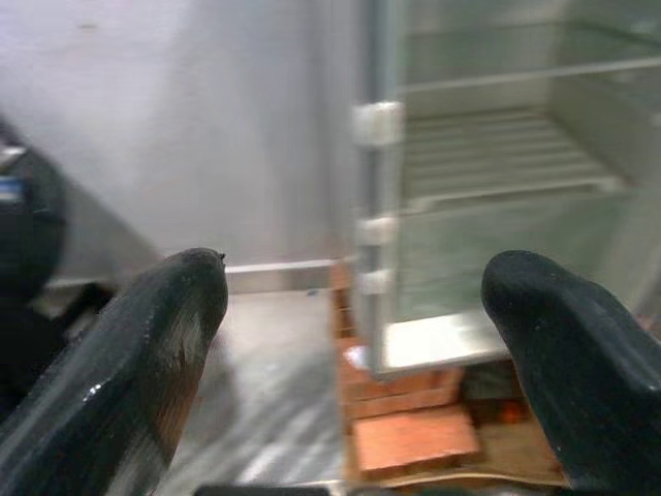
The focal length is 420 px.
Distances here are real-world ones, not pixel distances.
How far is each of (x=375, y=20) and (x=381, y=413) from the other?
672 millimetres

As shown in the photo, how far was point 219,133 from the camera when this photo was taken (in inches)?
33.85

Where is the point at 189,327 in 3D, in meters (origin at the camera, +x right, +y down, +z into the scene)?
(-0.026, 0.015, 0.078)

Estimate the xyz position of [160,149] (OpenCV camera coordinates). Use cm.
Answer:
(-35.8, -20.3, 87.2)

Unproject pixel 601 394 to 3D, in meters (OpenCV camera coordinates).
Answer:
(0.041, 0.022, 0.063)

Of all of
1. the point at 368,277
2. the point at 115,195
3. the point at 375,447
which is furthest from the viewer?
the point at 115,195

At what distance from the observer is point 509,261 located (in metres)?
0.094

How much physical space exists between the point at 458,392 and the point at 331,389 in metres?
0.272

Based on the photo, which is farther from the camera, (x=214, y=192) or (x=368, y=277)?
(x=214, y=192)

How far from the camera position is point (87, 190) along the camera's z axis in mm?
917

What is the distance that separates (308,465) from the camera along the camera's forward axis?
795mm

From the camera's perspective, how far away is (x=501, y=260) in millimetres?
96

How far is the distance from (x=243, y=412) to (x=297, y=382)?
12.9 centimetres

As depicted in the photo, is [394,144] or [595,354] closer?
[595,354]

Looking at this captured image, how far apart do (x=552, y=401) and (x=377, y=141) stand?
13.78 inches

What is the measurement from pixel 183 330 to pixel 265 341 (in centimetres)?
96.3

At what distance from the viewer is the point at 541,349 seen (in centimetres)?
7.8

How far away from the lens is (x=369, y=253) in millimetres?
496

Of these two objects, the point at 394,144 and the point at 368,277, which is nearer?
the point at 394,144

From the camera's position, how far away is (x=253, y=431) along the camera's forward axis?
84.9cm

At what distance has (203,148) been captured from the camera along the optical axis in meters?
0.875

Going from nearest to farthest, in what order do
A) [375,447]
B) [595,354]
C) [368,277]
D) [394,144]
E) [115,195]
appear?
[595,354] → [394,144] → [368,277] → [375,447] → [115,195]

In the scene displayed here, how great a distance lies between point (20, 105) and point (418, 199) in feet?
2.603
